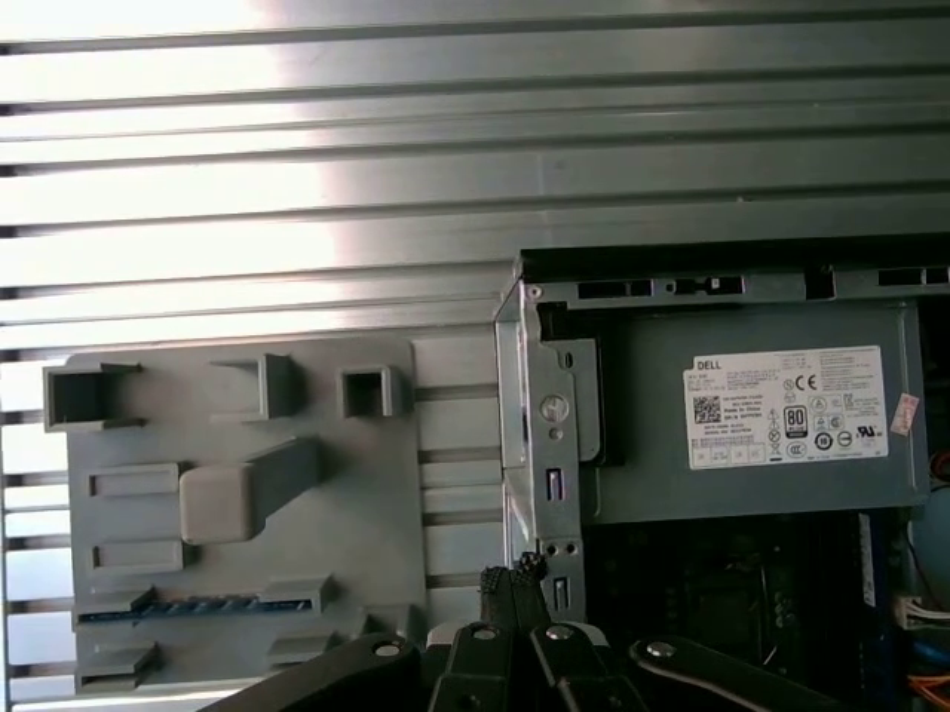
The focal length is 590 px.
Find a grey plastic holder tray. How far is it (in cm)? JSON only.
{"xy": [245, 475], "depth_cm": 23.2}
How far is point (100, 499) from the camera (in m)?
0.364
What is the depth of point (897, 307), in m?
0.223
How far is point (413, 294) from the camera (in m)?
0.378
